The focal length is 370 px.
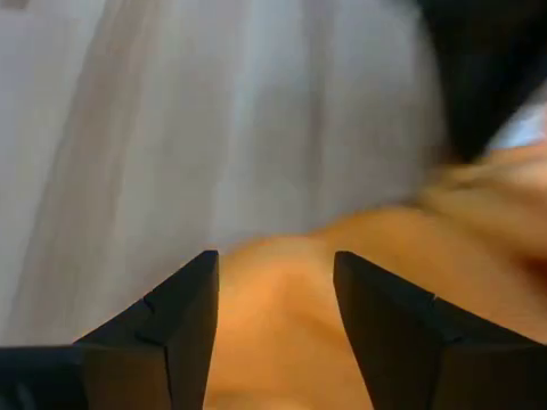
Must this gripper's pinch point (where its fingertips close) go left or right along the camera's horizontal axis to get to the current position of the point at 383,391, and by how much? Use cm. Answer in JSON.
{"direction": "right", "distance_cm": 1.9}

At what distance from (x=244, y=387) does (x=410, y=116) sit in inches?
5.85

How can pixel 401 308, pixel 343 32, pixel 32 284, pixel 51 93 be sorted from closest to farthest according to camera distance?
pixel 401 308, pixel 32 284, pixel 51 93, pixel 343 32

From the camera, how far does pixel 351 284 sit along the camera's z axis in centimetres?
9.5

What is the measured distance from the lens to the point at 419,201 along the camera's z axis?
0.569ft

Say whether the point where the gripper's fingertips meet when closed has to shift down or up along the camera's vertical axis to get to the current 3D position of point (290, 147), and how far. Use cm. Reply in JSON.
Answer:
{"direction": "up", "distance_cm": 4.6}

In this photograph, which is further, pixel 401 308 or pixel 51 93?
pixel 51 93

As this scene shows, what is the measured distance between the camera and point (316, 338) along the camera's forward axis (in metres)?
0.143

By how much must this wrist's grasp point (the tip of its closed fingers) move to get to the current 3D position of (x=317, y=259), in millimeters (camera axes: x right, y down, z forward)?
(13, 4, 41)

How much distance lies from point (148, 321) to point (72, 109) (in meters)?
0.150

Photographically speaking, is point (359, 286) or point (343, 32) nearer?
point (359, 286)

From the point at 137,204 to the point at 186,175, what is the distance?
0.084 feet

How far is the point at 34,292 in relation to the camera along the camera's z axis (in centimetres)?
14.9

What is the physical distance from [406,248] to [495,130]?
0.197 feet

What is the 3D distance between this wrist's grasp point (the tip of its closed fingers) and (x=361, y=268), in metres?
0.023

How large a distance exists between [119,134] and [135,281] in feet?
0.232

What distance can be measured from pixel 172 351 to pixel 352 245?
0.351 feet

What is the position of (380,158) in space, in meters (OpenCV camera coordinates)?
(0.051, -0.022, 0.183)

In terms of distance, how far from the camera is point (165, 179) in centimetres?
16.9

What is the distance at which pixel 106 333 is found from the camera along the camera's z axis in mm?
60

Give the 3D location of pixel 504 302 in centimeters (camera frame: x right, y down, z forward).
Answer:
(8.5, 3.6, 14.1)

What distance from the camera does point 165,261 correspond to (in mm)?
158

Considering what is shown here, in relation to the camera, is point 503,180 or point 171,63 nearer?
point 503,180

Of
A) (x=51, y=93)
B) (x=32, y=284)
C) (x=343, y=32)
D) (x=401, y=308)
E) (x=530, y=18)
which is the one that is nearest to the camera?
(x=401, y=308)

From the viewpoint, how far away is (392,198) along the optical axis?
6.98 inches

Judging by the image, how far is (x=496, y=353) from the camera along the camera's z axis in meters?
0.050

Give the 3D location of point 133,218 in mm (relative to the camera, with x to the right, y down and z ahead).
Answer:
(-62, 6, 162)
